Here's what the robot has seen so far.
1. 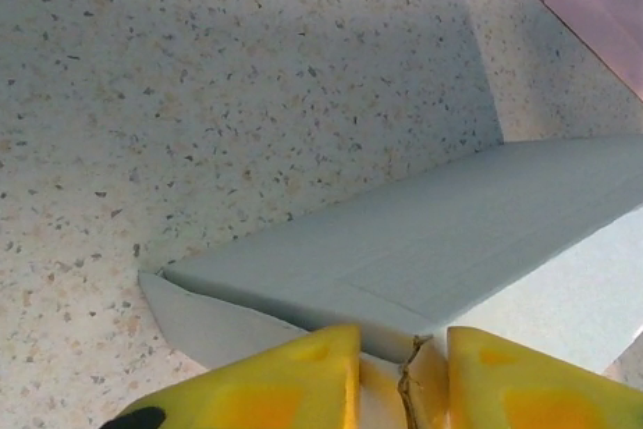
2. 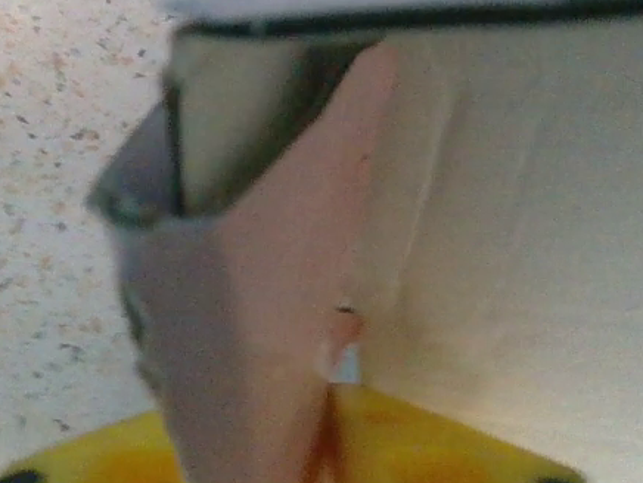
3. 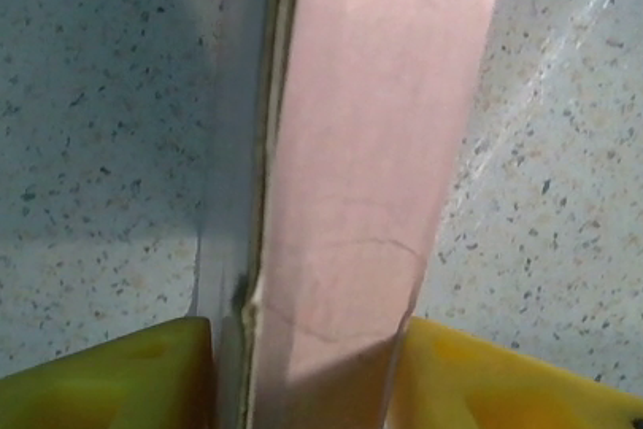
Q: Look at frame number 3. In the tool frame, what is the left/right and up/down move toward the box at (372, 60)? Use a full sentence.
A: Getting the TCP in line with the box at (372, 60) takes 0.008 m right and 0.048 m up.
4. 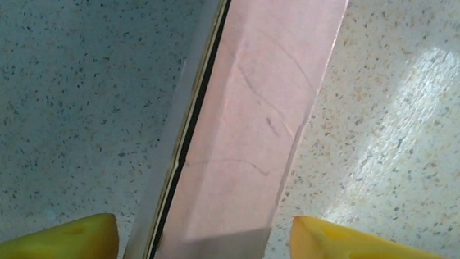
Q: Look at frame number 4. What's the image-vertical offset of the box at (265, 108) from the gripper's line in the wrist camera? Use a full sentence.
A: The gripper's vertical error to the box at (265, 108), expressed in its own frame, is 0.036 m up.
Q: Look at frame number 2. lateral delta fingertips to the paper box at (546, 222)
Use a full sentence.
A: For the fingers to line up with the paper box at (546, 222), the hand should shift 0.058 m right.
